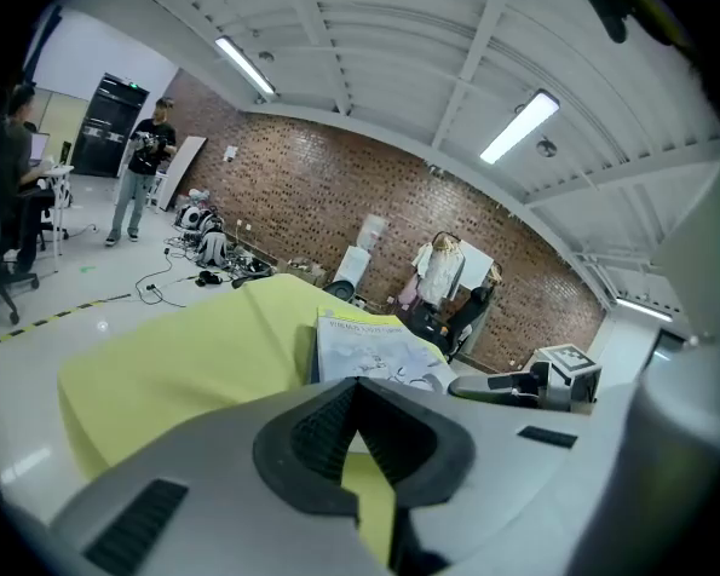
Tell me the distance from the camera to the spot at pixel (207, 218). Approx. 228 centimeters.
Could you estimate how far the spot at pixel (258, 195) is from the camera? Approx. 262 centimeters.
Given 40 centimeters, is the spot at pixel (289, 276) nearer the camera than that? No.
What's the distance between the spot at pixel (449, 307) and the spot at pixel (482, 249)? Approx. 101 centimeters.
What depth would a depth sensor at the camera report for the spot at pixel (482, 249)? Approx. 244 centimeters.
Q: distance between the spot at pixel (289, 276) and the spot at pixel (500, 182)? Approx. 331 centimeters.
